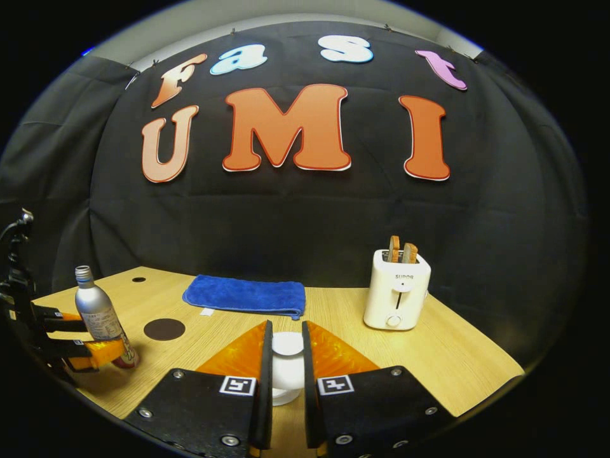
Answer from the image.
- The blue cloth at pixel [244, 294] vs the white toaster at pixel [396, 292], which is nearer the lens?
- The nearer one is the white toaster.
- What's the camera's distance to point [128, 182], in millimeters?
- I'd say 585 millimeters.
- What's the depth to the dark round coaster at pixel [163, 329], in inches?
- Depth: 11.6 inches.
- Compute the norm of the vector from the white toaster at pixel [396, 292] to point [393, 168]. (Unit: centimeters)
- Estimated: 36.5 centimeters.
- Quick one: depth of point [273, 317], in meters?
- Close to 0.431 meters.
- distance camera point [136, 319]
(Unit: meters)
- 0.296 meters, roughly.
